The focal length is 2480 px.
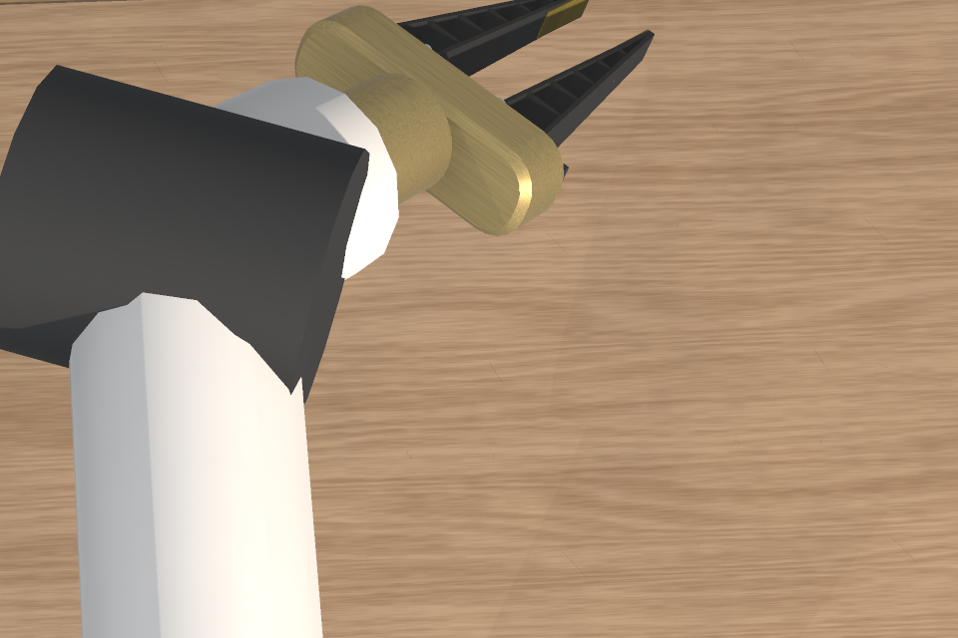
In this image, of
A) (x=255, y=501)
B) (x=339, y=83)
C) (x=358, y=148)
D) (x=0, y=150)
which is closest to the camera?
(x=255, y=501)

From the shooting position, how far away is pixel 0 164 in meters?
1.277

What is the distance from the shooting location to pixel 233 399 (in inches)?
28.24

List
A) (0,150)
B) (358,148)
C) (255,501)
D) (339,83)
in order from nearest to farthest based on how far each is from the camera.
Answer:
(255,501) < (358,148) < (339,83) < (0,150)

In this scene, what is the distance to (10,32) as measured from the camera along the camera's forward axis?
1293 mm

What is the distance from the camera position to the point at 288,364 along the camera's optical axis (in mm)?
728

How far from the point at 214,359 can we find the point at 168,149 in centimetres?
6.5

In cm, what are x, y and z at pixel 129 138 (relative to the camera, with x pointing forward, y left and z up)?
(73.3, 10.3, 5.4)

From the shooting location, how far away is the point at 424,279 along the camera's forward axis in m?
1.271

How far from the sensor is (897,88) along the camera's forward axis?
4.275 ft

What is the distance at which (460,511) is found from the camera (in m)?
1.245

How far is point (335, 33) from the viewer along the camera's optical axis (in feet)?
2.829

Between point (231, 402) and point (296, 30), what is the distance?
609 mm

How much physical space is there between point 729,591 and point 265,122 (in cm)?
55.7

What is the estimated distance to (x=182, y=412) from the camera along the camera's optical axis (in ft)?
2.335

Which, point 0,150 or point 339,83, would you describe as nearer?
point 339,83

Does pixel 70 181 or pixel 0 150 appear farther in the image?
pixel 0 150

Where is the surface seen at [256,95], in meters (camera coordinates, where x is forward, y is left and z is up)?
(0.794, 0.071, 0.072)

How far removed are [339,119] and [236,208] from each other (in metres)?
0.078

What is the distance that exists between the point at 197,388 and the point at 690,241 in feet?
1.970

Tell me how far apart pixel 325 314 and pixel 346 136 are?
5.8cm

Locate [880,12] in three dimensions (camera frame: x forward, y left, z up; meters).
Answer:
(1.312, -0.213, 0.163)
